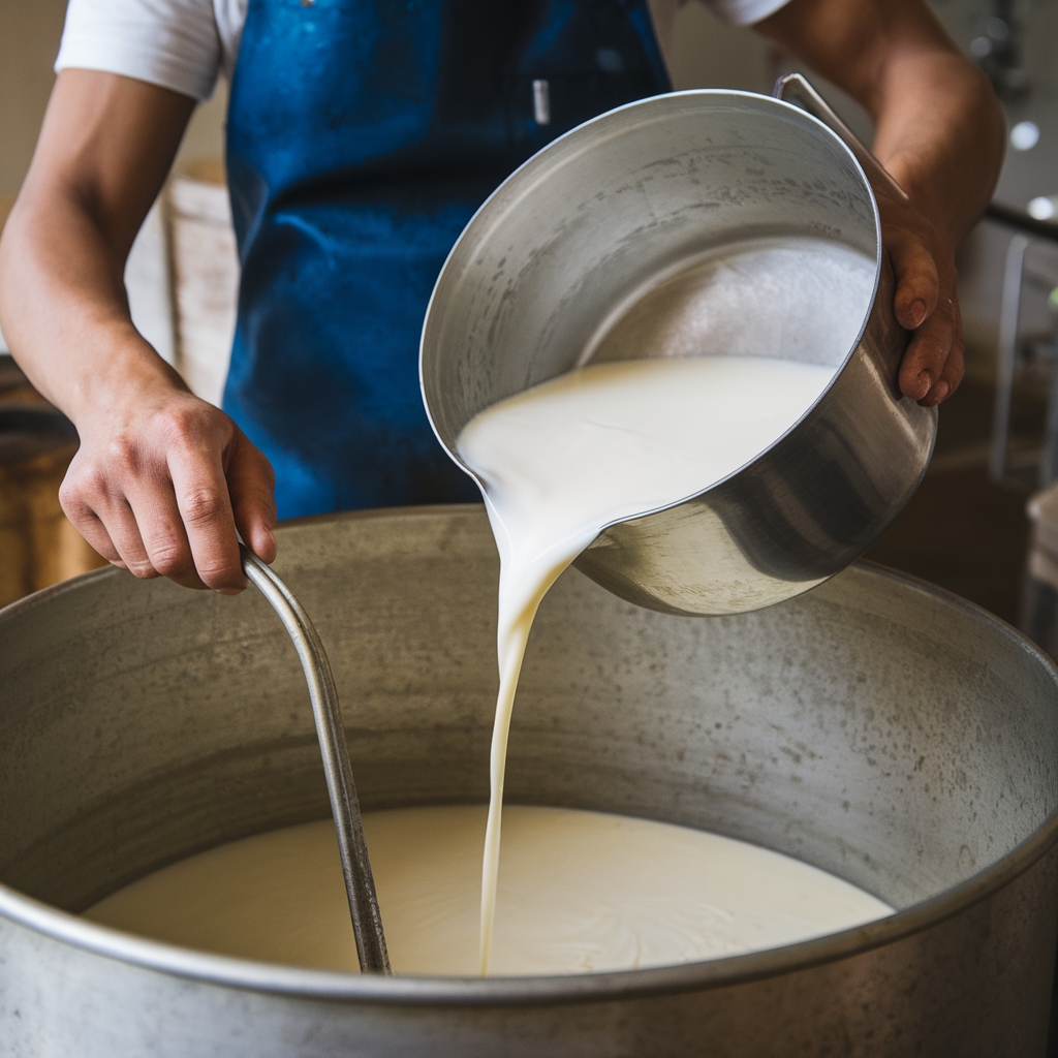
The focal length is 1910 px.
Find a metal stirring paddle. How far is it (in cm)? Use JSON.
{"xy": [332, 763], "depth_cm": 89.1}
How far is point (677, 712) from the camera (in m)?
1.179
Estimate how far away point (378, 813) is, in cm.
122.8
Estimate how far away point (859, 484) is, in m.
0.880
